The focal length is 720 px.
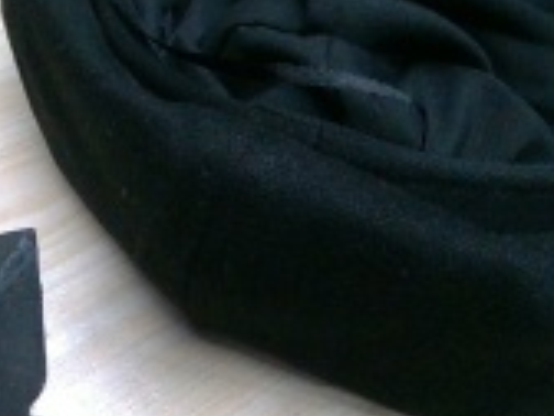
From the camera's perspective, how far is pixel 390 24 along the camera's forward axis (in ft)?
0.584

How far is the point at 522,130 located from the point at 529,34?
4.7 cm

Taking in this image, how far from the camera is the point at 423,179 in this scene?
143 millimetres

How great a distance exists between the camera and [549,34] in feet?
0.671

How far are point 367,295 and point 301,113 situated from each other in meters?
0.042

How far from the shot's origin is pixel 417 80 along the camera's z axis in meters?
0.175

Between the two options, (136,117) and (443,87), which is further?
(443,87)

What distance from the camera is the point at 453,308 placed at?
0.475ft

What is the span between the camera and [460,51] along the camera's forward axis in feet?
0.589

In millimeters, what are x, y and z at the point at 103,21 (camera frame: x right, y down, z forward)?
(-42, -45, 174)

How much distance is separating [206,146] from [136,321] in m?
0.057

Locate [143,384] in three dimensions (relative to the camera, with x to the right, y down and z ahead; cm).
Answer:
(-3.2, 4.2, 16.7)

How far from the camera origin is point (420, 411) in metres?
0.167

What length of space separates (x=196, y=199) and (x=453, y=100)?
2.63 inches

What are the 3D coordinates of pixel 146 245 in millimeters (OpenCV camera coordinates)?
(-30, 9, 163)

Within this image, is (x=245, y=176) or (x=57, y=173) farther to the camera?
(x=57, y=173)

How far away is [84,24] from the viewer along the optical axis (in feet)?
0.559

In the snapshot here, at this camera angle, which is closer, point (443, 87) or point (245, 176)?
point (245, 176)

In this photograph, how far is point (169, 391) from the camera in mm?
167

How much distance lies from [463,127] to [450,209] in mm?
30

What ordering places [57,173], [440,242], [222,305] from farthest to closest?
[57,173] > [222,305] > [440,242]

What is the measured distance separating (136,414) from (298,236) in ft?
0.189

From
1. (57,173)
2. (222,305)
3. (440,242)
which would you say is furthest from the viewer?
(57,173)
